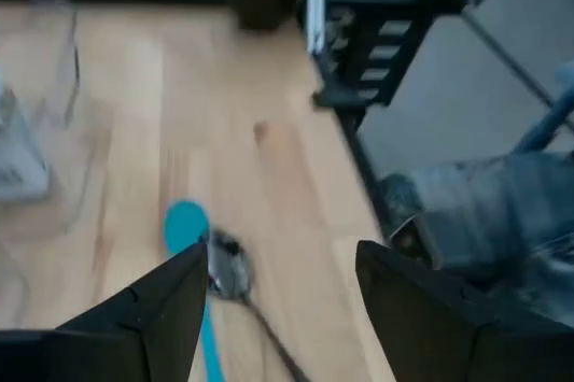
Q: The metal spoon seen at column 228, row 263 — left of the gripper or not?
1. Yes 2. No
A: 1. Yes
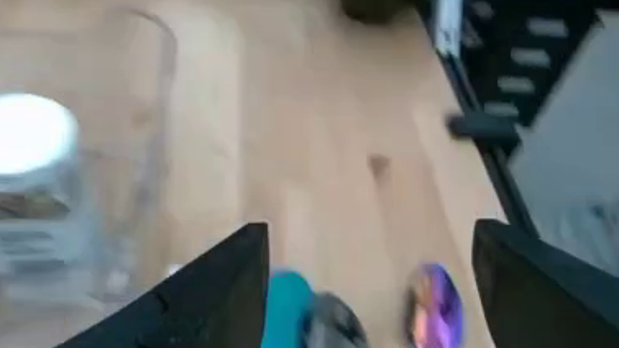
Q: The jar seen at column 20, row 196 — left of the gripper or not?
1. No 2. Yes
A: 2. Yes
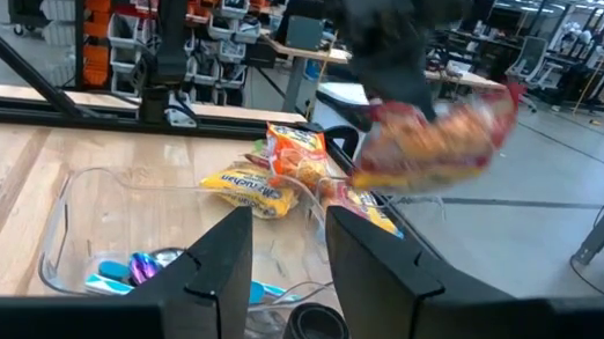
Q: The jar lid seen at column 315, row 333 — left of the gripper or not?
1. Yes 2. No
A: 2. No
